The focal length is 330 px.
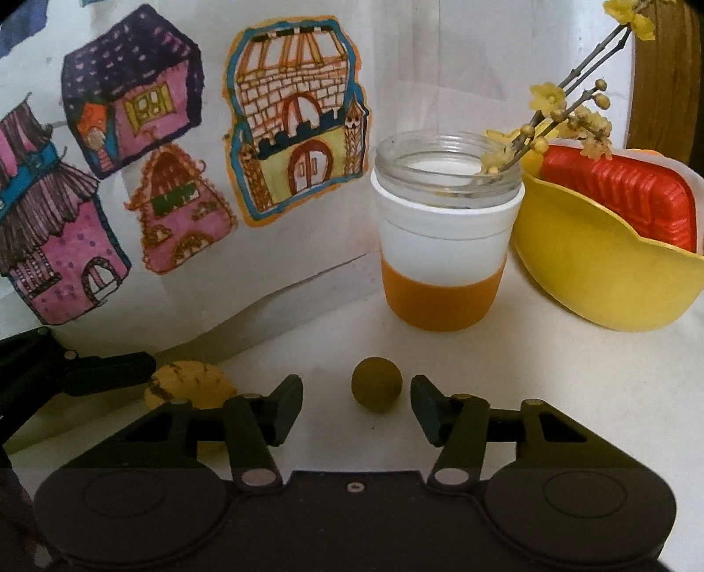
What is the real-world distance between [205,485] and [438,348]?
16.7 centimetres

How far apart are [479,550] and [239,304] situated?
17.2 cm

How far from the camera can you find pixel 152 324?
0.15m

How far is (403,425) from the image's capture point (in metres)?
0.16

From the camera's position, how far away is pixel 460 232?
0.490 ft

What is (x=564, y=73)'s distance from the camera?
221mm

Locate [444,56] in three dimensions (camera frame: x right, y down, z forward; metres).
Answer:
(0.057, -0.158, 0.161)

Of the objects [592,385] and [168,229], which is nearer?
[168,229]

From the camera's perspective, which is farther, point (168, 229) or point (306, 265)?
point (306, 265)

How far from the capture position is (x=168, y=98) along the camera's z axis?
0.10 meters

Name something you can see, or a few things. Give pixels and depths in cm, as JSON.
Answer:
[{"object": "yellow bowl", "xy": [594, 273], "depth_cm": 15.2}, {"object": "small olive-brown round fruit", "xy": [376, 384], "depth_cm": 16.1}]

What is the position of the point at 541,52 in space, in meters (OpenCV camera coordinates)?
(0.165, -0.224, 0.192)

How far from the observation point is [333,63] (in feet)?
0.44

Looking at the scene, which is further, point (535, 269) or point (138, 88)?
point (535, 269)

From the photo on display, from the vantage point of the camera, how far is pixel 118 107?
8.8 cm

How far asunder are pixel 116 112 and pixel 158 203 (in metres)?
0.05

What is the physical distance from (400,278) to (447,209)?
5.6cm

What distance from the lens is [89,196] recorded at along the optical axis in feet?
0.33
